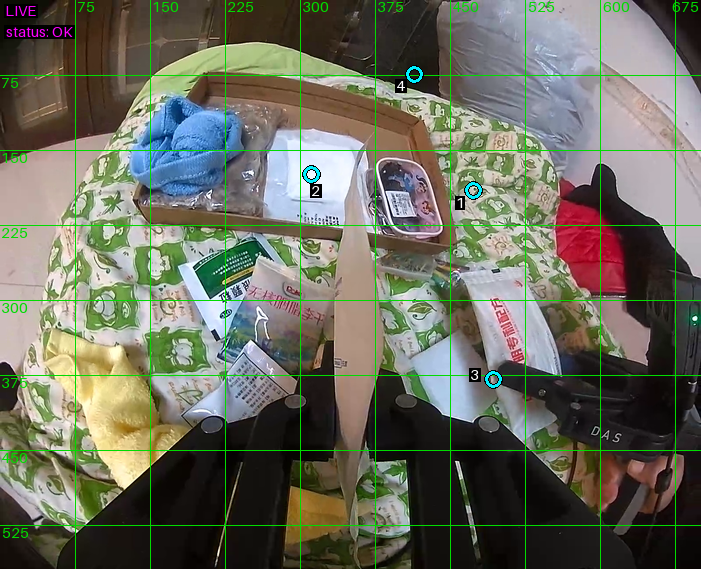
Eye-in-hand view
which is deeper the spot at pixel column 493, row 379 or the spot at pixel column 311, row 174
spot at pixel column 311, row 174
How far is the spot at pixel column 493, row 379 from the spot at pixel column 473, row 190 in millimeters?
277
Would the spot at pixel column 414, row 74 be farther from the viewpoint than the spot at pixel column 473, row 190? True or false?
true
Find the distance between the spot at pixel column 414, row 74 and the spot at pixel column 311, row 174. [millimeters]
990
